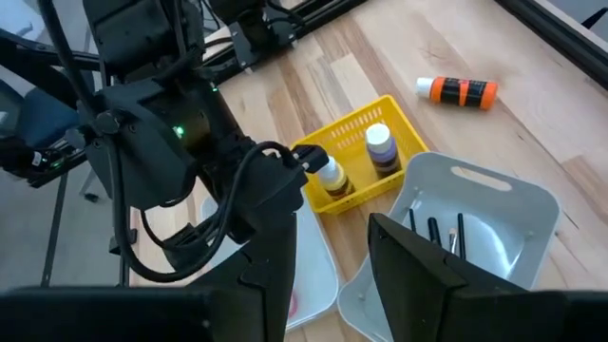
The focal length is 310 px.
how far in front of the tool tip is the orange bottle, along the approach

That'd be 323 millimetres.

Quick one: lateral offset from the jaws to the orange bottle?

For the orange bottle: 192 millimetres right.

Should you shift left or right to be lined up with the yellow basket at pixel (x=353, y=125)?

Right for the yellow basket.

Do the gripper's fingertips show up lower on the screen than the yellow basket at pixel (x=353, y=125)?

Yes.

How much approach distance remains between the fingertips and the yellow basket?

About 334 millimetres, forward only.

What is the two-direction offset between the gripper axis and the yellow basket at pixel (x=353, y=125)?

The gripper should go 58 millimetres right and 35 millimetres down.

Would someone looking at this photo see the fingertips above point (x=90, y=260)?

Yes.

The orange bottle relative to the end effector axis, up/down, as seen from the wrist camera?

Move 14 millimetres up.

